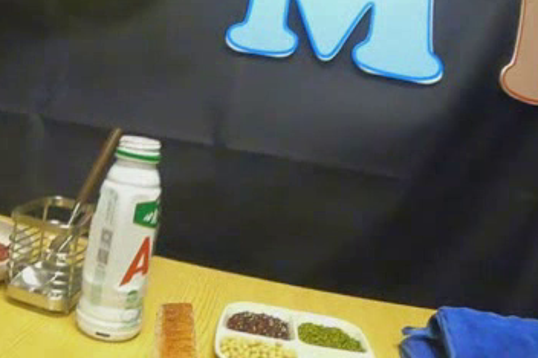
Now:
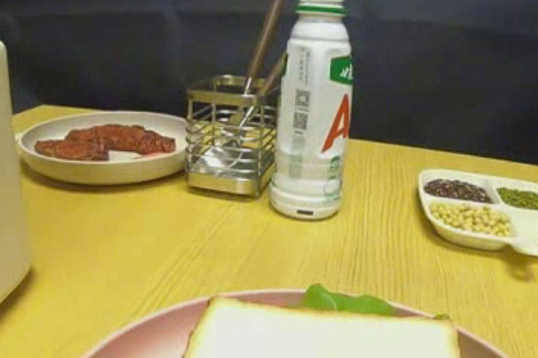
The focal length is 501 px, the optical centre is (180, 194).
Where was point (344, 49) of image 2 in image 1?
[152, 195]
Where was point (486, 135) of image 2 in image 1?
[315, 261]
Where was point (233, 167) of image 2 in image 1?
[46, 286]
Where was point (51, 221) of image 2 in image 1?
out of view
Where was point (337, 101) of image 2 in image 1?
[137, 243]
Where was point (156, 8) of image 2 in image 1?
[22, 108]
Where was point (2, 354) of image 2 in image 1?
out of view
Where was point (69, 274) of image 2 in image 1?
out of view
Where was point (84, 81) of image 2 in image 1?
out of view
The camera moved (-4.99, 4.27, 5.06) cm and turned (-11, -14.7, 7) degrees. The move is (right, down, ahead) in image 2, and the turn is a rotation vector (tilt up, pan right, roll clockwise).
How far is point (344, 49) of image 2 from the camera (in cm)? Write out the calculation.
Same point in image 1: (152, 195)
Lens distortion: too large to triangulate
Depth by eye ~ 35.9 cm
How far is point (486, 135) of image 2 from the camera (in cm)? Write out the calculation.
Same point in image 1: (315, 261)
Lens distortion: too large to triangulate
Depth by eye ~ 64.4 cm
